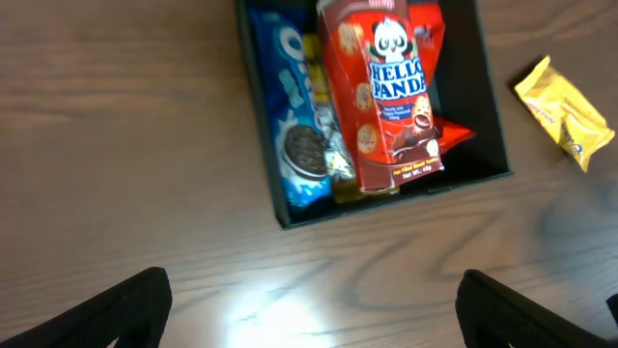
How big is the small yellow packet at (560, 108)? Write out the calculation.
True size ≈ 10.8 cm
Edge pixels: (530, 74), (596, 149)
Apparent size = √((596 − 530)² + (149 − 74)²) = 100 px
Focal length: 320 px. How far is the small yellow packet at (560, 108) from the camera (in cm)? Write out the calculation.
Depth = focal length × true size ÷ apparent size = 320 × 10.8 ÷ 100 = 34.6 cm
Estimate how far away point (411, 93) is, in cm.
23.2
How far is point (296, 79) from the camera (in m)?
0.246
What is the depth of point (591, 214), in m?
0.372
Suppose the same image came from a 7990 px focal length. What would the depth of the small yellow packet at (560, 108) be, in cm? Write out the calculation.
Depth = focal length × true size ÷ apparent size = 7990 × 10.8 ÷ 100 = 862.9 cm
